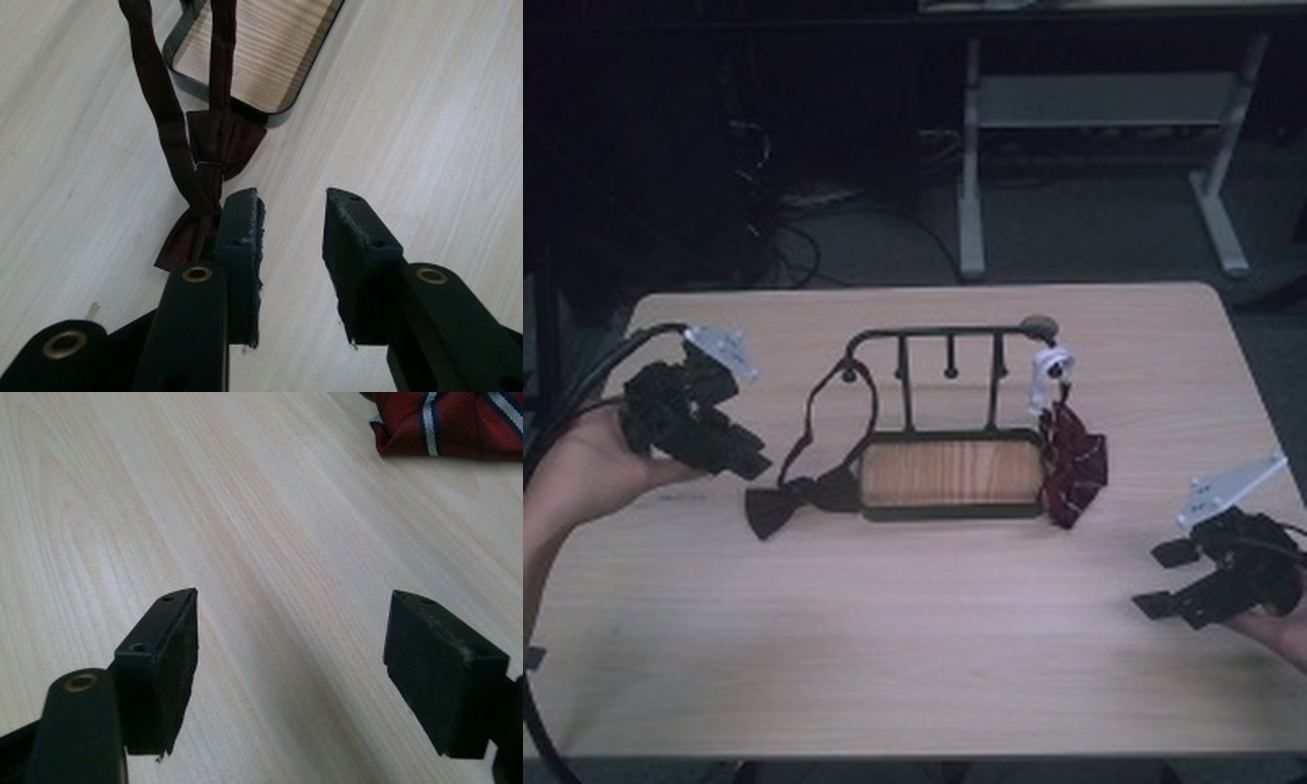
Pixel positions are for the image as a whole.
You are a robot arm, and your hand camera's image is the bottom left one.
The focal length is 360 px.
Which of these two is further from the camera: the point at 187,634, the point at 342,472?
the point at 342,472
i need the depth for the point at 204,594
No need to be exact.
~160 millimeters
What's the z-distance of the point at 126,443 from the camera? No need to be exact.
~189 millimeters
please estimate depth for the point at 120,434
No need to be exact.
~192 millimeters
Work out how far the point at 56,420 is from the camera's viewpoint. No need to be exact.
~201 millimeters
